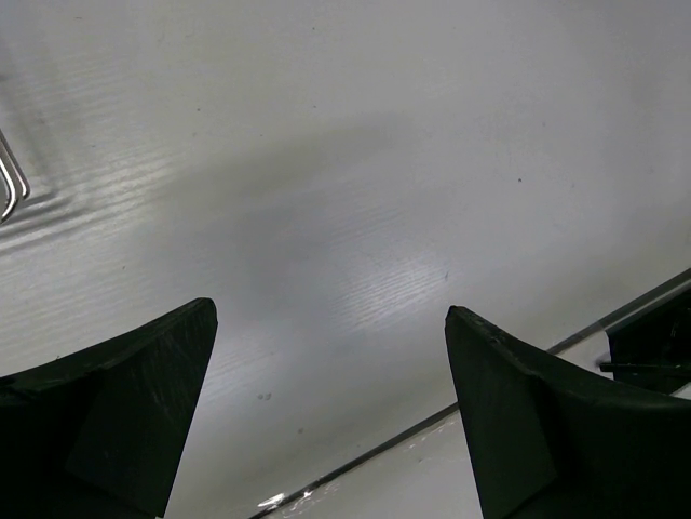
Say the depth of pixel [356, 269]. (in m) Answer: Somewhere near 0.308 metres.
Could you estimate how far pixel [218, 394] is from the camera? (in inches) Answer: Looks like 11.2 inches.
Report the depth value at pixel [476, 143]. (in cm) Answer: That's 32.8 centimetres.
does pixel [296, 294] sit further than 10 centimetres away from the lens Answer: yes
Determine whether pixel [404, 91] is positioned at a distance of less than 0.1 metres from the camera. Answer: no
